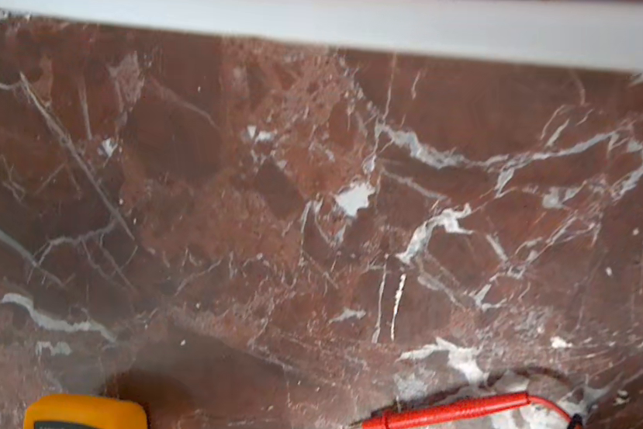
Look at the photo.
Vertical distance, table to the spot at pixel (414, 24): 4.2 inches
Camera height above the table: 9.5 inches
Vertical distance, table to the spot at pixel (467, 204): 0.0 inches
